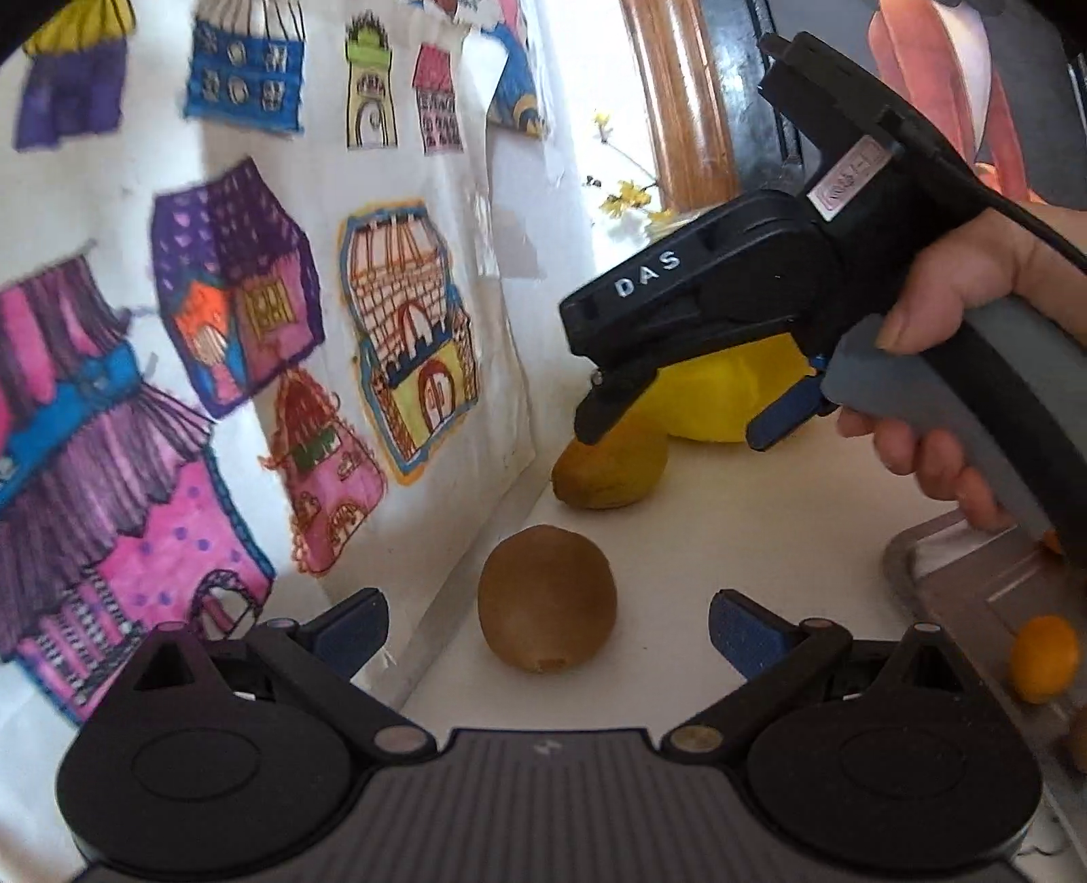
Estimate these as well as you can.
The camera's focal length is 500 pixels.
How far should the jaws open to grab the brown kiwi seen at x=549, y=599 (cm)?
Around 5.4 centimeters
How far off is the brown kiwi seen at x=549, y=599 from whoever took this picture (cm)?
Around 18.0 centimeters
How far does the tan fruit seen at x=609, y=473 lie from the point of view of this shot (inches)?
Around 10.9 inches
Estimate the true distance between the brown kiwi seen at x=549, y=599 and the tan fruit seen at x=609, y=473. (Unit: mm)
Around 112 millimeters
